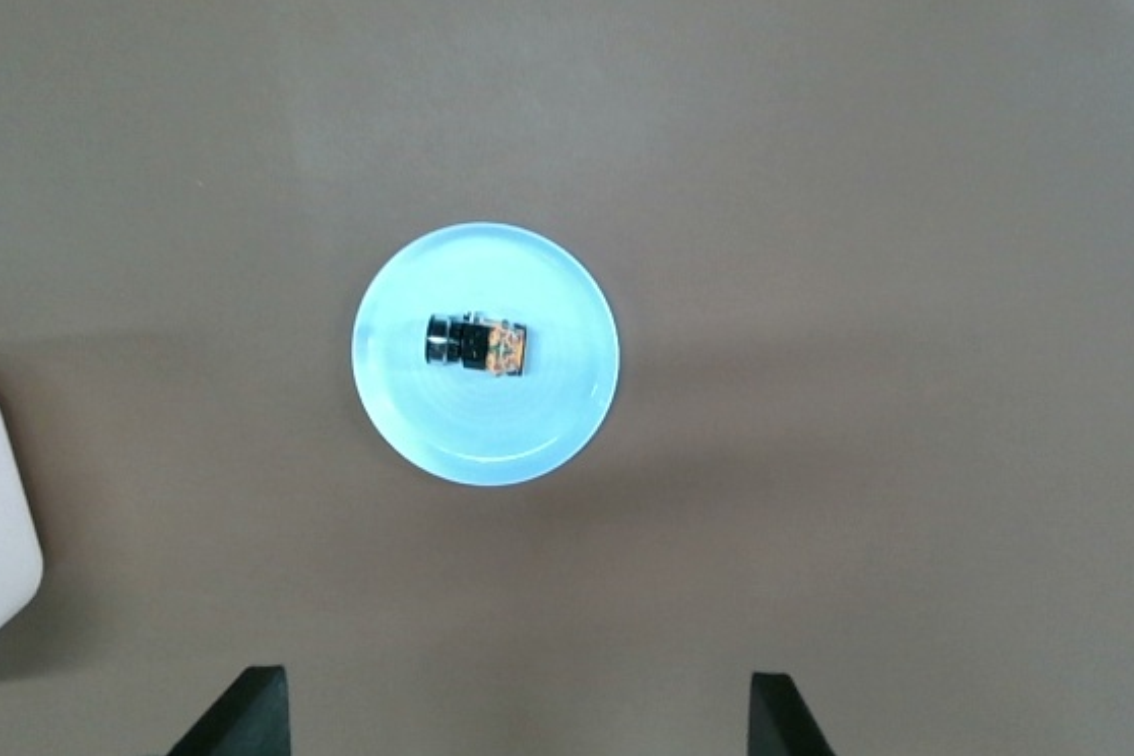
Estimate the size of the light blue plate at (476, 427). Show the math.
Physical size: about 18.5 cm
Edge pixels: (352, 354), (618, 354)
Size in pixels = 618 - 352 = 266 px
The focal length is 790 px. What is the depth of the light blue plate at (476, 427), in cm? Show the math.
Depth = focal length * physical size / size in pixels = 790 * 18.5 / 266 = 54.9 cm
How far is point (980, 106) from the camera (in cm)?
53.2
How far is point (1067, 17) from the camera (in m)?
0.520
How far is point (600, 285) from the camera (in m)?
0.556
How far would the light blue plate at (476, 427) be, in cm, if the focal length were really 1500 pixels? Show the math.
Depth = focal length * physical size / size in pixels = 1500 * 18.5 / 266 = 104.3 cm
